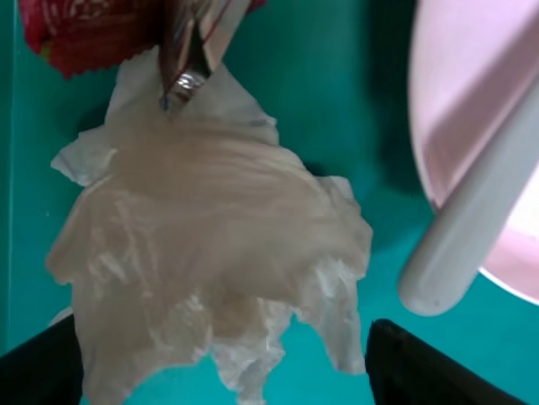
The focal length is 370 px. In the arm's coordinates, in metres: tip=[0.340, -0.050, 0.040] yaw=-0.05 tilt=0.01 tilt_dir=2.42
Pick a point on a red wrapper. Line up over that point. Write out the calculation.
Red wrapper: pixel (87, 34)
Spot straight below the gripper: (230, 242)
Gap right in the image ≈ -0.030 m
Gap up in the image ≈ 0.071 m
Image right, in the arm's axes = (cos(yaw), sin(yaw)) = (cos(-0.05), sin(-0.05)) = (0.999, -0.050)
Image up, in the arm's axes = (-sin(yaw), cos(yaw)) = (0.050, 0.999)
Move = gap right × image right + gap up × image up = -0.030 × (0.999, -0.050) + 0.071 × (0.050, 0.999) = (-0.026, 0.072) m
Target = tip + move = (0.340, -0.050) + (-0.026, 0.072) = (0.314, 0.022) m
Length of the move = √((-0.026)² + 0.072²) = 0.077 m
Lined up before moving (within 0.02 m)? 0.077 ≥ 0.02, so no
